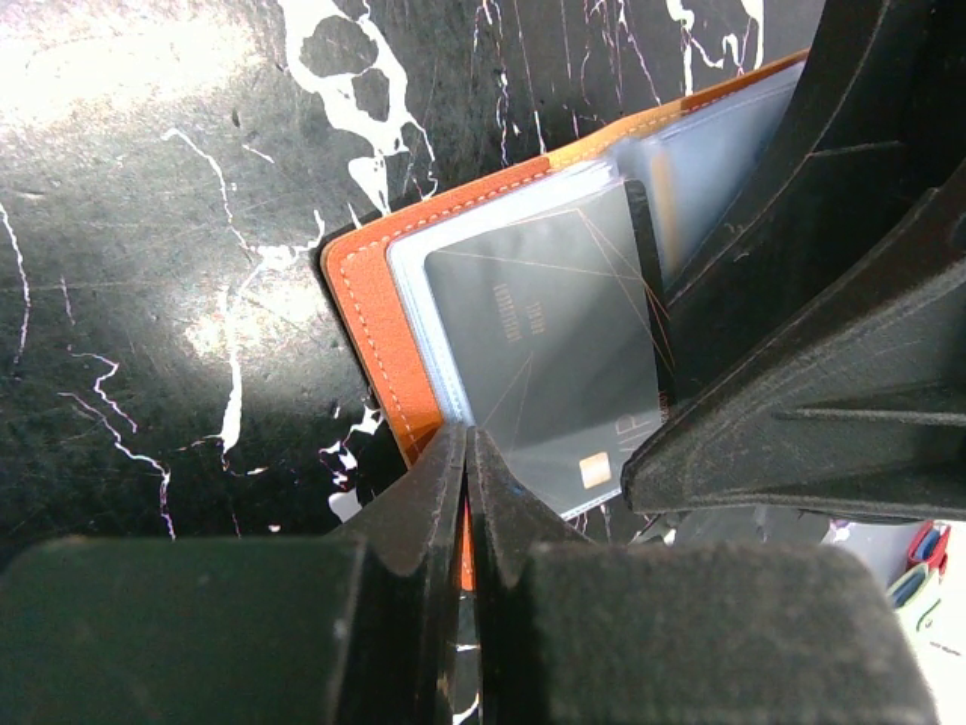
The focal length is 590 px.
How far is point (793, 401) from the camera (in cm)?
11.6
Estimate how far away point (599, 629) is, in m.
0.035
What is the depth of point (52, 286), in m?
0.093
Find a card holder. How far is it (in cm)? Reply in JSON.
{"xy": [356, 271], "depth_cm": 12.3}
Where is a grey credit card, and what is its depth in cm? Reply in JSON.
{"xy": [545, 298], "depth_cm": 14.3}
